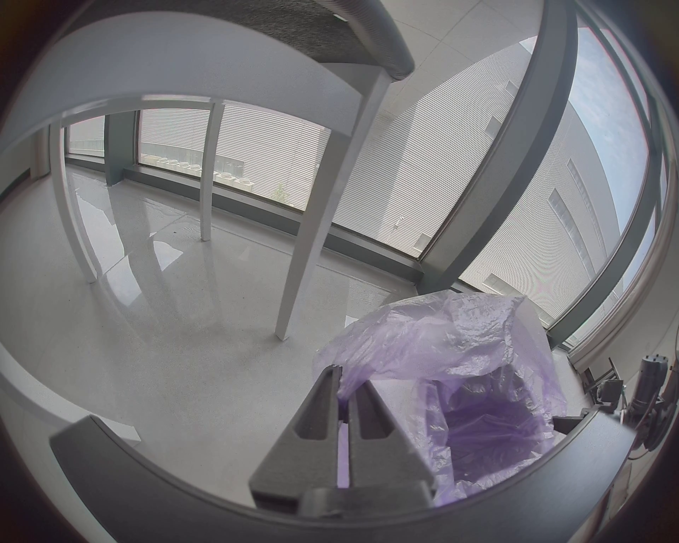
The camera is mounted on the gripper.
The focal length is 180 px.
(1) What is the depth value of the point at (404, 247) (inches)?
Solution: Looks like 26.9 in.
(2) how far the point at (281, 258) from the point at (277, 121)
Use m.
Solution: They're about 0.437 m apart.
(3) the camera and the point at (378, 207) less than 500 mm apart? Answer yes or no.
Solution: no
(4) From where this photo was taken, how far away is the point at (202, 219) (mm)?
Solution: That's 411 mm.
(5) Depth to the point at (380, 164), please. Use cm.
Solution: Roughly 51.4 cm.
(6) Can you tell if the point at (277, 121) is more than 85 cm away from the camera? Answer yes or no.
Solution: no
